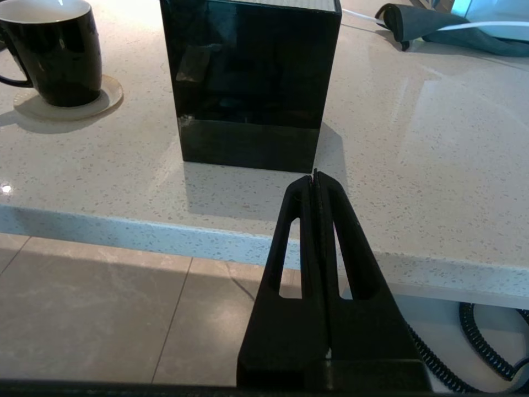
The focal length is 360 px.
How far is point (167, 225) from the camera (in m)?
0.30
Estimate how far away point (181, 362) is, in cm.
104.6
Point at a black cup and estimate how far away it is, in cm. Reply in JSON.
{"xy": [47, 28], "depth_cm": 33.8}
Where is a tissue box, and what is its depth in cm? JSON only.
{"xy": [250, 46], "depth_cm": 25.8}
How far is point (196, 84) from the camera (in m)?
0.28
